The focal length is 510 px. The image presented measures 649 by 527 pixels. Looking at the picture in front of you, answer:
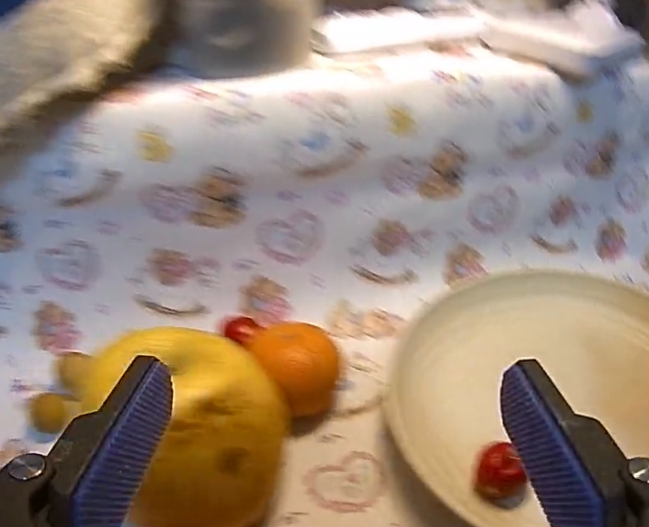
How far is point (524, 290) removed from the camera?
0.297 m

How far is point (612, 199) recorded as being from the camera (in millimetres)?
339

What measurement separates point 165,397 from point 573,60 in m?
0.286

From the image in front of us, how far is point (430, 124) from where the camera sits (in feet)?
0.897

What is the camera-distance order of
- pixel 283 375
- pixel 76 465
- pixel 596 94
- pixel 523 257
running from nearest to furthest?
1. pixel 76 465
2. pixel 283 375
3. pixel 596 94
4. pixel 523 257

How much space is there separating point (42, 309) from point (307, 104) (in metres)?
0.197

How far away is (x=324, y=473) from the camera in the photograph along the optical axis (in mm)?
221

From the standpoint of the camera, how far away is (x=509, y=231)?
0.330 metres

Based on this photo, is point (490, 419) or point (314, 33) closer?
point (490, 419)

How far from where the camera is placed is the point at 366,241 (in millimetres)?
305

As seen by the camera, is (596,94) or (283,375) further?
(596,94)

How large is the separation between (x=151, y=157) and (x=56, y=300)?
10.9 cm

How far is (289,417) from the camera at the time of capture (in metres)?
0.239

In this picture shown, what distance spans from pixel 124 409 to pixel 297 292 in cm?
21.8

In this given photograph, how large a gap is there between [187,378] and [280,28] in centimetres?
18.2

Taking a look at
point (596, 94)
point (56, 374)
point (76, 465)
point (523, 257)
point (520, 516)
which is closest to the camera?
point (76, 465)

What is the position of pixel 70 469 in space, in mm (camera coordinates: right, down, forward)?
(-43, 35, 74)

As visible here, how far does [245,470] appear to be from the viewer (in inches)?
6.67

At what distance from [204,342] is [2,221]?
15.0 cm

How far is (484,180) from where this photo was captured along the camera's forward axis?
303 millimetres

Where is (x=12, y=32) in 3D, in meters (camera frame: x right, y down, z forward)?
(-0.136, -0.097, 0.174)

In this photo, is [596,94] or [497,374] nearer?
[497,374]

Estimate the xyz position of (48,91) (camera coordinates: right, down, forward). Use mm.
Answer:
(-127, -77, 200)
